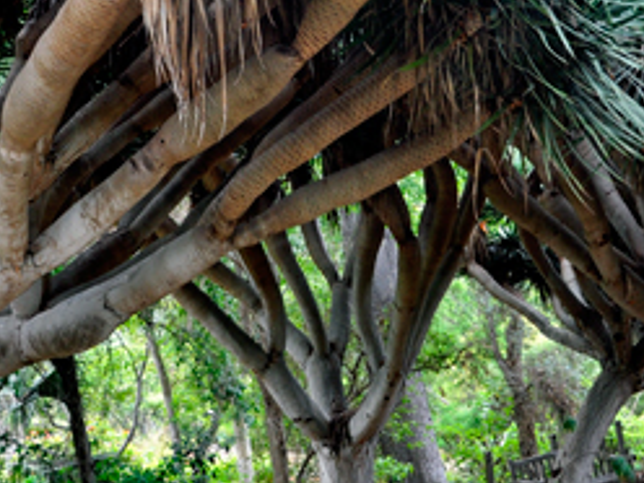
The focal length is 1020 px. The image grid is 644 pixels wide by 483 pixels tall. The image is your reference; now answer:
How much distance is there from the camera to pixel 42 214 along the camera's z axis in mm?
5384

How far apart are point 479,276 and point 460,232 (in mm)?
3012

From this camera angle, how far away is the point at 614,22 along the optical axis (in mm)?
4356

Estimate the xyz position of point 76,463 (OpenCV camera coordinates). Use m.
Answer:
(-2.23, 2.02, 9.91)

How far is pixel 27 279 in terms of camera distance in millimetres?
4559

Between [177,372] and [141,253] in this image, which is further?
[177,372]

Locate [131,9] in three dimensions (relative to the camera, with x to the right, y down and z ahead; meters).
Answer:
(-0.67, -0.83, 3.63)

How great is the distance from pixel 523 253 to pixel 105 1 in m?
7.49

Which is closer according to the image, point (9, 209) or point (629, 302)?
point (9, 209)

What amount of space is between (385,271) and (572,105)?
629cm

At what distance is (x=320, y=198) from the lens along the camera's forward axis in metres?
4.84

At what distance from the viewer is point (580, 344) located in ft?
32.4

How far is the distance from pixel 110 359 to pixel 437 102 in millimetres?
9578

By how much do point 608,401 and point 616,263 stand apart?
2400 millimetres

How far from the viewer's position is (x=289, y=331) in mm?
8143

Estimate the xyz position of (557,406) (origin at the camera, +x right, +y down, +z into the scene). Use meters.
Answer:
(3.52, 2.45, 15.32)

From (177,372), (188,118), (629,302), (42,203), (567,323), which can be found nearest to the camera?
(188,118)

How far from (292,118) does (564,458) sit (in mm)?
5033

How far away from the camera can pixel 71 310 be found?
5.42 metres

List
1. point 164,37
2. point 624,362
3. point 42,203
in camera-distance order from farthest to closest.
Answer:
point 624,362
point 42,203
point 164,37

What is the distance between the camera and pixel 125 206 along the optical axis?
4473 mm

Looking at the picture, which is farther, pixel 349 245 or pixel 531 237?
pixel 349 245

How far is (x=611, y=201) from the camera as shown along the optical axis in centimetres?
684
